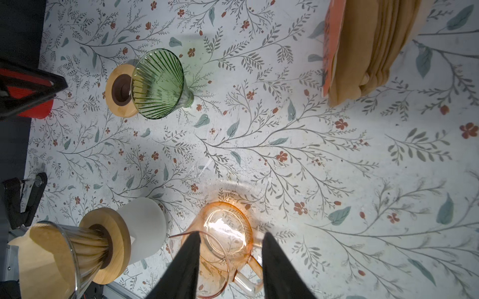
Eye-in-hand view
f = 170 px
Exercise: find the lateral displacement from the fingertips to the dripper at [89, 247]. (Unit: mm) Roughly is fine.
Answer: left by 172 millimetres
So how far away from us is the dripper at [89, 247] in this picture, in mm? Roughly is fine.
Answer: around 205 millimetres
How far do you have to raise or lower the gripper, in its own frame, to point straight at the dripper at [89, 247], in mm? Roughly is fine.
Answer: down by 109 millimetres
